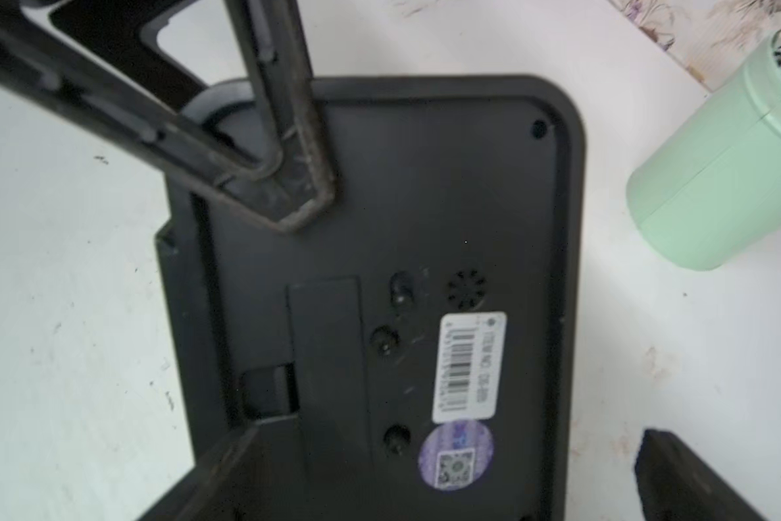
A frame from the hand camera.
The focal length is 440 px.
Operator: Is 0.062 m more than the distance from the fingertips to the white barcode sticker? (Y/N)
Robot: Y
